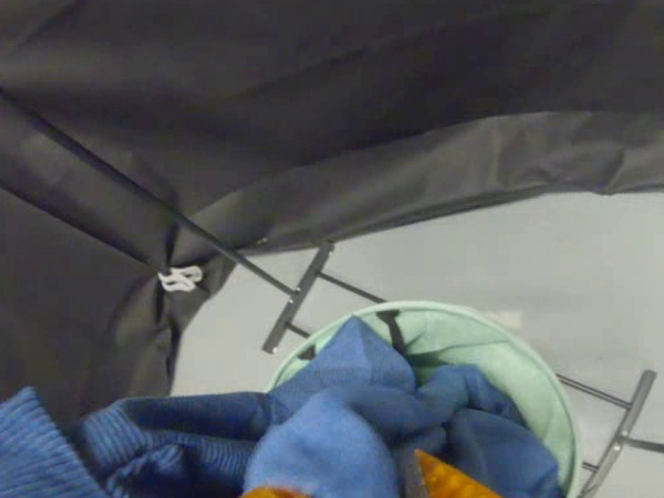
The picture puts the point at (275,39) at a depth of 0.574m.
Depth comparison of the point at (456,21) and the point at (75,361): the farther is the point at (75,361).
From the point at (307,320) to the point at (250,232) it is 0.303m.
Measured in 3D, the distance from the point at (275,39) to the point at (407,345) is 0.538m.
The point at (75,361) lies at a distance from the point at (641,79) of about 1.523m.
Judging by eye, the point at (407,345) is 0.431m from the camera.
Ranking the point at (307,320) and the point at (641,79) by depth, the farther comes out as the point at (307,320).
